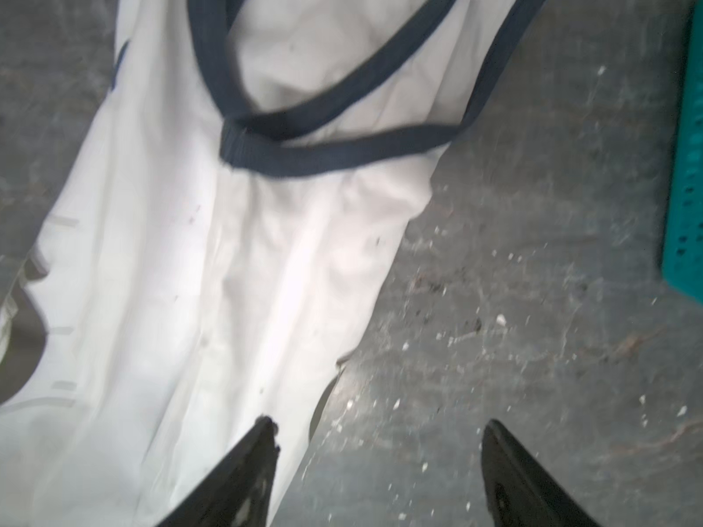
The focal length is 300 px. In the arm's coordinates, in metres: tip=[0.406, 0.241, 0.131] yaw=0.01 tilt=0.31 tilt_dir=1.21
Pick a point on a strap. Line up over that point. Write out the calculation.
Strap: pixel (251, 134)
Going straight down, the gripper lands at: (362, 308)
Gap right in the picture ≈ -0.063 m
Gap up in the picture ≈ 0.104 m
Picture right, in the arm's axes = (cos(yaw), sin(yaw)) = (cos(0.01), sin(0.01)) = (1.000, 0.010)
Picture up, in the arm's axes = (-sin(yaw), cos(yaw)) = (-0.010, 1.000)
Move = gap right × picture right + gap up × picture up = -0.063 × (1.000, 0.010) + 0.104 × (-0.010, 1.000) = (-0.064, 0.103) m
New position = tip + move = (0.406, 0.241) + (-0.064, 0.103) = (0.342, 0.344) m
Distance to move = √((-0.064)² + 0.103²) = 0.121 m
Lined up before the move (within 0.02 m)? 0.121 ≥ 0.02, so no
